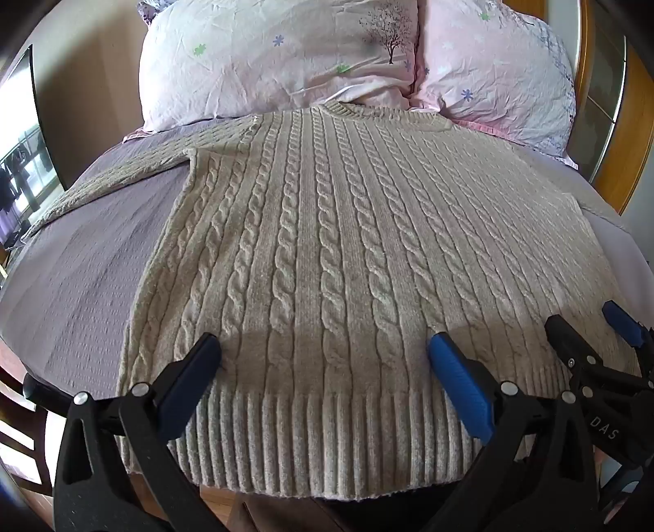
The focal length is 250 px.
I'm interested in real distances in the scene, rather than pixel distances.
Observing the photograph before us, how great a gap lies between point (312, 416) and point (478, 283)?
126 millimetres

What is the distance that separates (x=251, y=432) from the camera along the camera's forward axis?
0.287 feet

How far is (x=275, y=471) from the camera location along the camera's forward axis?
0.077 metres

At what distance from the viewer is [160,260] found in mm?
141

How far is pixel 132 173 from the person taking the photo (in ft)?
0.791

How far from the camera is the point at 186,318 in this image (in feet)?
0.395

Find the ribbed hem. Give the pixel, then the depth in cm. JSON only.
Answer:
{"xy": [327, 442], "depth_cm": 8.6}

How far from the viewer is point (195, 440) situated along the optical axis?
8.2 cm

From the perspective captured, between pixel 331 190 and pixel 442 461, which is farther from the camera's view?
pixel 331 190

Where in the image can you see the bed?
(82, 287)

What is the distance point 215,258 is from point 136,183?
0.698 ft

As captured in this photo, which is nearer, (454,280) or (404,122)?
(454,280)

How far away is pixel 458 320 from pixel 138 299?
0.609 feet

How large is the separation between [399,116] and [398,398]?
0.413 metres

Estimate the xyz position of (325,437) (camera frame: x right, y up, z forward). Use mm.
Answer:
(0, -68, 88)

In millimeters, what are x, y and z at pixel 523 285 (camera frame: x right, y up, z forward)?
(141, -10, 139)

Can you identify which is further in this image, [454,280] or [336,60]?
[336,60]

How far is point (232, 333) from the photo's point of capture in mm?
117

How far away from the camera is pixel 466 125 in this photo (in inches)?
15.70
